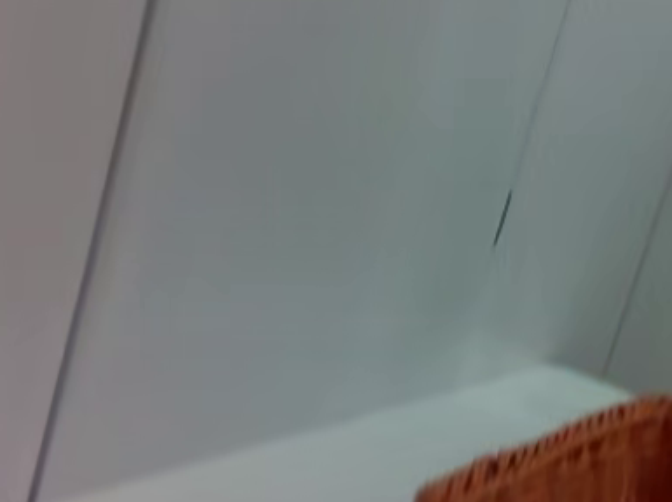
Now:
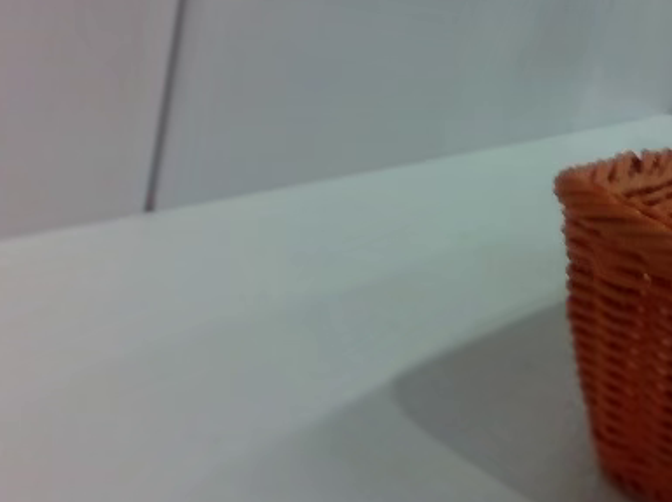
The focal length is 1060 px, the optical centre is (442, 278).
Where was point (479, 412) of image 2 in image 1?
out of view
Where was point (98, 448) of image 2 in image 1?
out of view
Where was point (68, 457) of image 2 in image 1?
out of view
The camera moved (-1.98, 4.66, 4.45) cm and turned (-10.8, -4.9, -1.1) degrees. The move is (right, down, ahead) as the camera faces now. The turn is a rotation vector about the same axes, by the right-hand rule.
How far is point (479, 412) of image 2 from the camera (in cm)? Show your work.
In image 1: out of view, so can't triangulate
Estimated depth ≈ 50.3 cm
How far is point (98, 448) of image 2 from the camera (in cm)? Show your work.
In image 1: out of view, so can't triangulate
Estimated depth ≈ 40.4 cm
